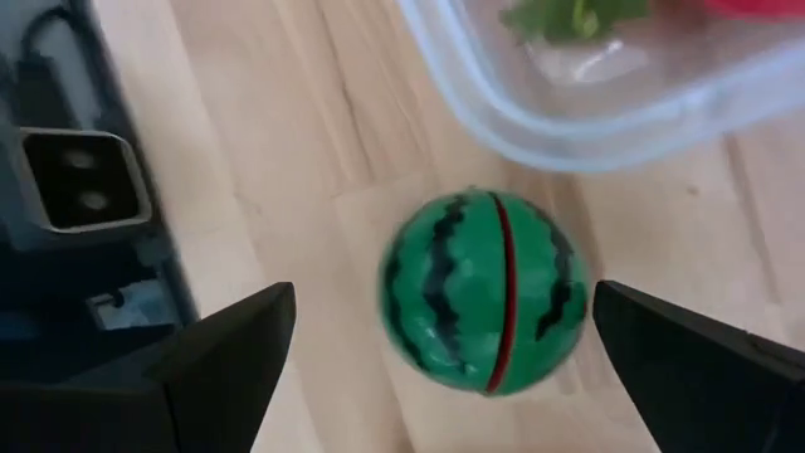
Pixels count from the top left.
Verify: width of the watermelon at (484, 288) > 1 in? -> Yes.
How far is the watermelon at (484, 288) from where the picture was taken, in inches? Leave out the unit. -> 3.9
